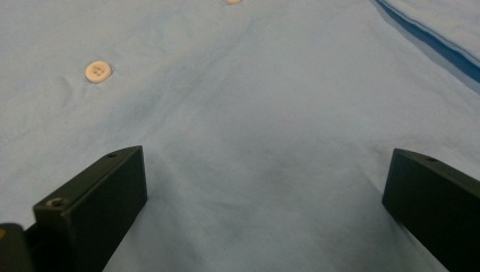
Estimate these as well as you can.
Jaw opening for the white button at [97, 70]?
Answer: 0.5 in or so.
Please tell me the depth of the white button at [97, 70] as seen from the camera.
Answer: Looks like 4.7 in.
